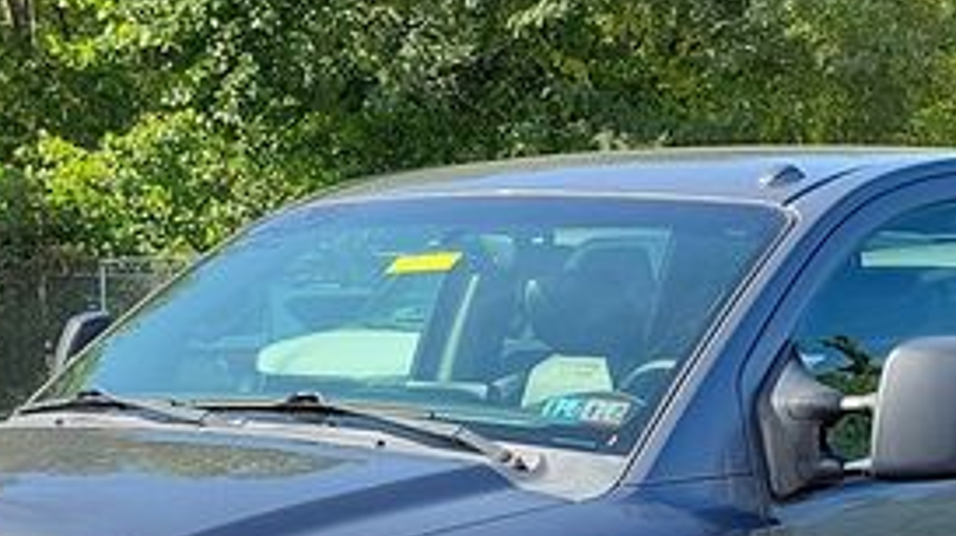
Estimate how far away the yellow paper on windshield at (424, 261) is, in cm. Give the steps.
Endpoints: (385, 267), (464, 258)
True size ≈ 16.4 cm
Size in the image = √((464 - 385)² + (267 - 258)²) = 80 px
Focal length ≈ 2400 px
Depth = focal length × true size / size in the image = 2400 × 16.4 / 80 = 492.0 cm
